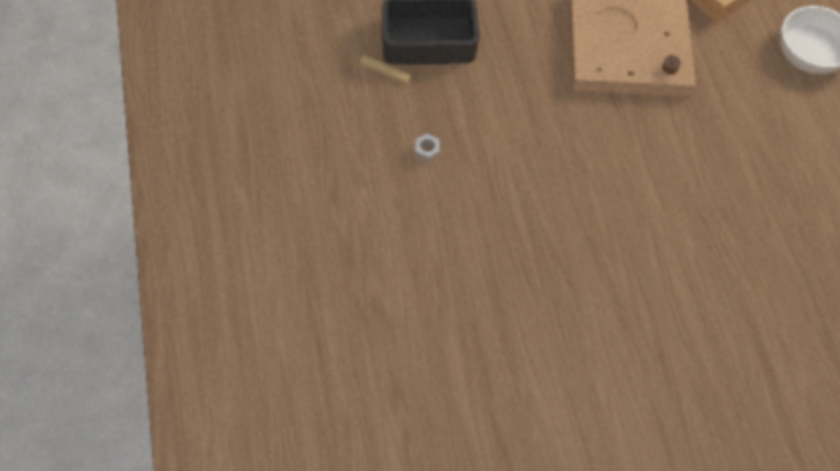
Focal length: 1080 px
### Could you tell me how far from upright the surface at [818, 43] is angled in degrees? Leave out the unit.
90

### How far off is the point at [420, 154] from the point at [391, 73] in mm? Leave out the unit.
113

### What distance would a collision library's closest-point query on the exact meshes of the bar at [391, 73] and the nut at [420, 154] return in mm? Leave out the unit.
77

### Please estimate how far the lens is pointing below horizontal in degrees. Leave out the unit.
63

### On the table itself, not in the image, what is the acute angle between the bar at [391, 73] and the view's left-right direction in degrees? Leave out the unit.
27

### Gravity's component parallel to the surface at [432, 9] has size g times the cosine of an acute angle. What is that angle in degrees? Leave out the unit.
5

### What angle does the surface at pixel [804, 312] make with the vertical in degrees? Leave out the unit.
90

